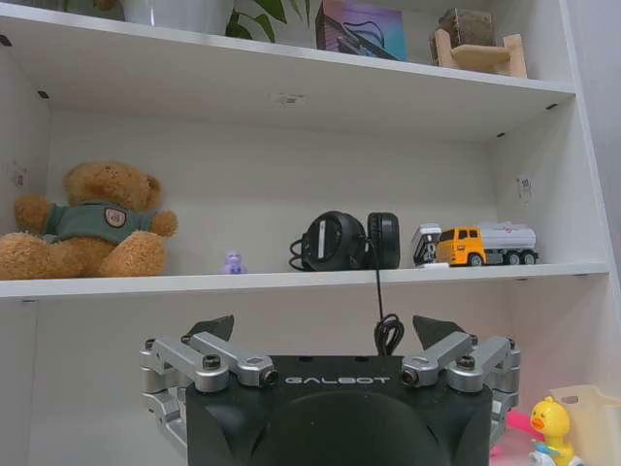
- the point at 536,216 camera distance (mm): 811
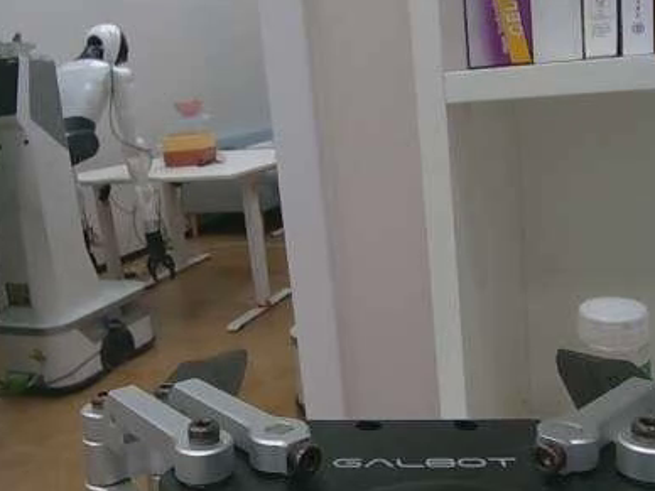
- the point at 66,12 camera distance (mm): 4289
